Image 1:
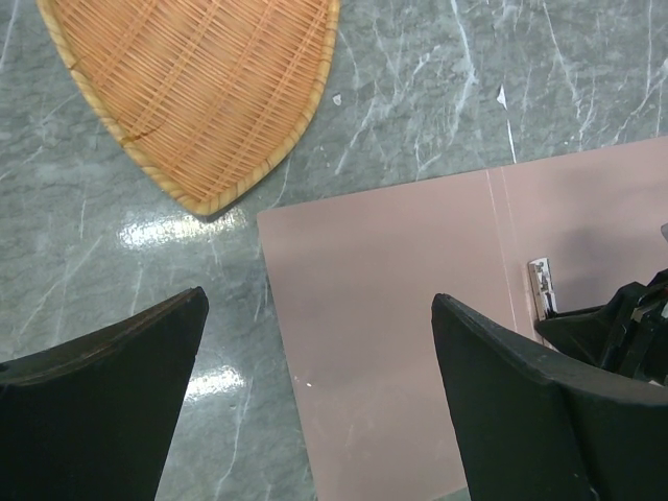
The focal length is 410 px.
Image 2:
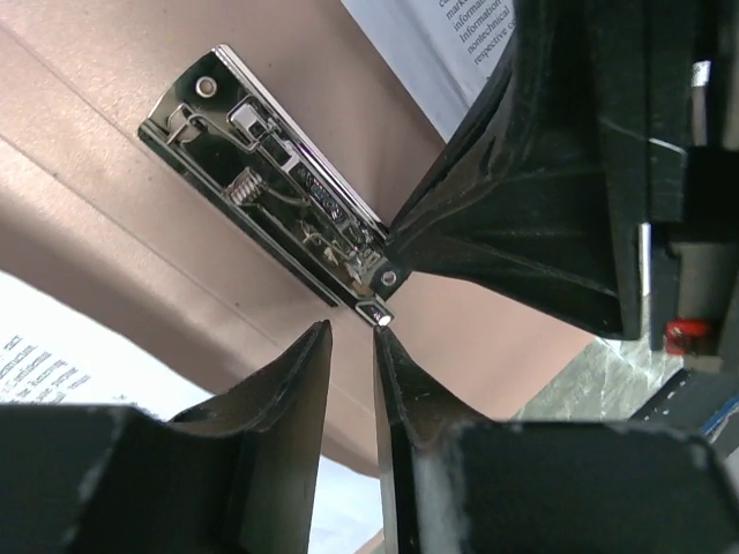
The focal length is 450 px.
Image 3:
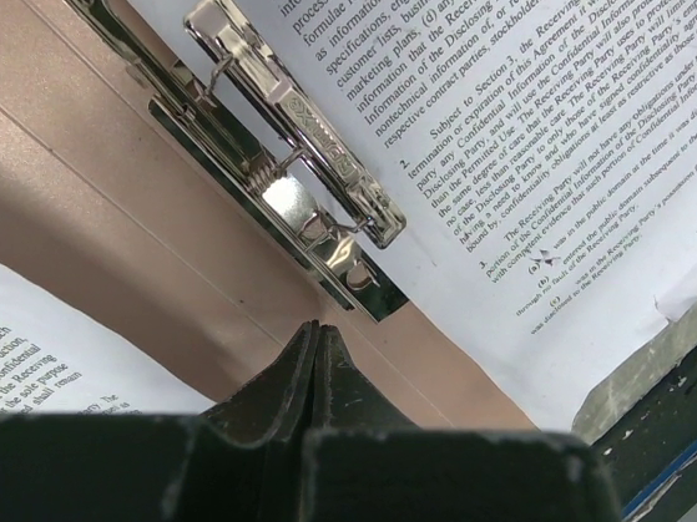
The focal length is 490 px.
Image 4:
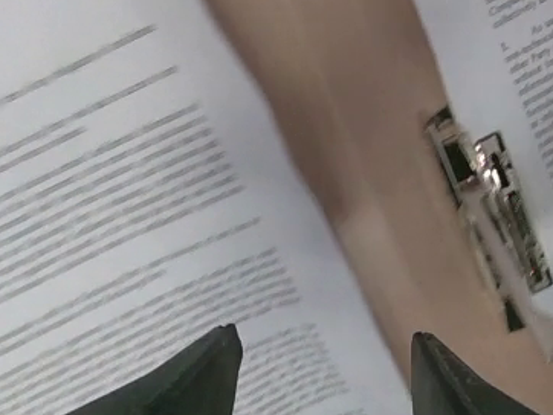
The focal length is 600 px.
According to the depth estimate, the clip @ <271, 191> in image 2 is 5.6 inches from the camera.
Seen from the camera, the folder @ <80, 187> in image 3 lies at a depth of 4.7 inches.
